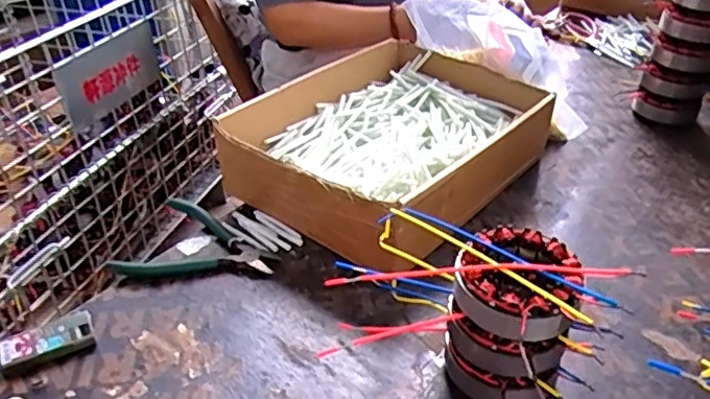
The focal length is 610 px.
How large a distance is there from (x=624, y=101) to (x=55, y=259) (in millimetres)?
943

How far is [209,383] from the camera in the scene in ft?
1.558

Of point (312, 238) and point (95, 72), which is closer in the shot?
point (312, 238)

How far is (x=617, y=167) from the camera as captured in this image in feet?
2.385

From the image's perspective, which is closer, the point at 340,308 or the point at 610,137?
the point at 340,308

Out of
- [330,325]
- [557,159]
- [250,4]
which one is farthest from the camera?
[250,4]

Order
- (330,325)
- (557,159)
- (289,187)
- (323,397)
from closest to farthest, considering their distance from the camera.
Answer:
(323,397), (330,325), (289,187), (557,159)

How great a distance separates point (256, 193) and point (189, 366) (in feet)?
0.671

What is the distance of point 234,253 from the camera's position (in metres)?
0.586

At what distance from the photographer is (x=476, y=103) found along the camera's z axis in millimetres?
737

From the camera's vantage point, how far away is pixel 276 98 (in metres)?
0.676

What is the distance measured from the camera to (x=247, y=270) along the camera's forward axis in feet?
1.877

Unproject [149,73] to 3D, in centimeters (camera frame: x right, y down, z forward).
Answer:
(-38.9, -24.0, 118.5)

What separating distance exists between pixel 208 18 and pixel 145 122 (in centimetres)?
25.8

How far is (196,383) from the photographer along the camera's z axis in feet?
1.561

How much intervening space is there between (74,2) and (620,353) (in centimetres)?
147.1

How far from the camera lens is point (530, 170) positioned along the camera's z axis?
73.2cm

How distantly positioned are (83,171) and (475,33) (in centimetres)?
70.0

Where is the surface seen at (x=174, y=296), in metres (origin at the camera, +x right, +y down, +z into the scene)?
(-0.161, 0.086, 0.558)

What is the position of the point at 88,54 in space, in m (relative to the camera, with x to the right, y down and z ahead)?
(-0.442, -0.240, 1.040)

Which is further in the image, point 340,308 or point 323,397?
point 340,308

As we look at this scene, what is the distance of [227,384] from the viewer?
474 millimetres

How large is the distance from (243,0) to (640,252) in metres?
0.881
